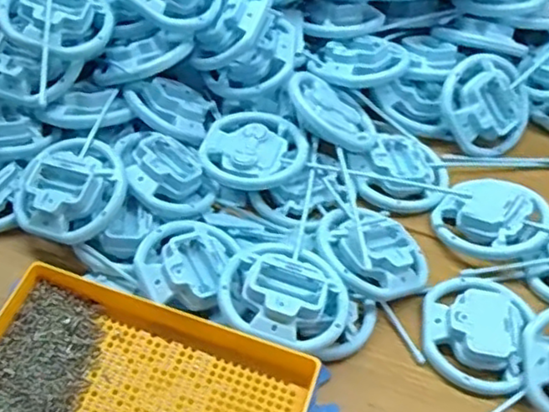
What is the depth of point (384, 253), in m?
0.549
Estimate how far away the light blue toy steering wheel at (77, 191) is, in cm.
56.8
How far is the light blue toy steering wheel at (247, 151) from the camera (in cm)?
62.3
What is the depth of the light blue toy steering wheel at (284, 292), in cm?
52.0
